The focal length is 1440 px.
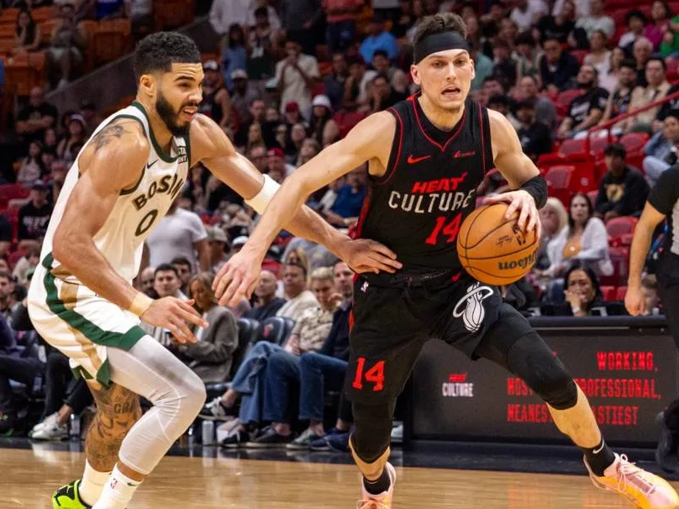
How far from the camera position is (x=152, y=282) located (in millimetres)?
11940

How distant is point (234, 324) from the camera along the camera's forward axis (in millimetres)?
11439

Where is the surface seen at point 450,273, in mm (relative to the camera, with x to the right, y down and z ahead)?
(402, 69, 5250)

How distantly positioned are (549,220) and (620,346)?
287 cm

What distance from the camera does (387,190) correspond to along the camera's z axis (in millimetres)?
5200

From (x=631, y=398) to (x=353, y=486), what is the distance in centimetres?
238

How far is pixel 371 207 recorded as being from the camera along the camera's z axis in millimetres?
5288

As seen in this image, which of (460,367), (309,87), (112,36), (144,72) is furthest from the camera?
(112,36)

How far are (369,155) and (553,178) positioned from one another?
886 centimetres

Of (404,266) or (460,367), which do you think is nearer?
(404,266)

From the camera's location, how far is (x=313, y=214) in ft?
17.4

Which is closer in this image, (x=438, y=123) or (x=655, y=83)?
(x=438, y=123)

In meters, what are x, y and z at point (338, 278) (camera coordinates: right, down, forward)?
(-0.01, 0.18, 11.13)

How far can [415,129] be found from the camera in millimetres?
5167

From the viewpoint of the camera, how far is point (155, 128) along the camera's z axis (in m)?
4.97

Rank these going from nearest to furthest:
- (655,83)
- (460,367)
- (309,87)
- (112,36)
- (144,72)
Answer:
1. (144,72)
2. (460,367)
3. (655,83)
4. (309,87)
5. (112,36)

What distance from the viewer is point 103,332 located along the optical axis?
488 cm

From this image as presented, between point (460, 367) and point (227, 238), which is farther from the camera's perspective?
point (227, 238)

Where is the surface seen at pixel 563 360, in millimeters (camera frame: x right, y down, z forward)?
(1492, 708, 9628)

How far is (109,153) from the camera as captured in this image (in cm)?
476

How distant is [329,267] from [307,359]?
1.11 meters

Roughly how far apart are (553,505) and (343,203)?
7.62 m

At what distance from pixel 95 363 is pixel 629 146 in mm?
9720
